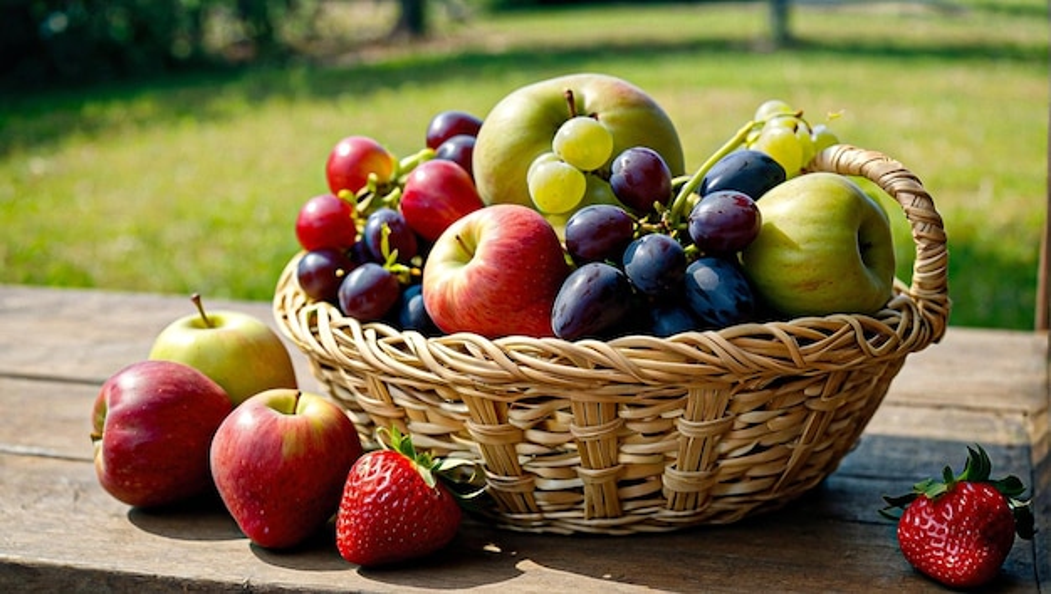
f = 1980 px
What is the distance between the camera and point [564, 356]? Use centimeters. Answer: 97.2 cm
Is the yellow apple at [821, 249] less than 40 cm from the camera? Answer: No
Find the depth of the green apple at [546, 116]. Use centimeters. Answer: 111.1 cm
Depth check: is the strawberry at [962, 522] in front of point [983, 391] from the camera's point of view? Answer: Yes
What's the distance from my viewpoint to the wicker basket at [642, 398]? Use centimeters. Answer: 98.5 cm
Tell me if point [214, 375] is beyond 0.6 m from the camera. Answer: Yes
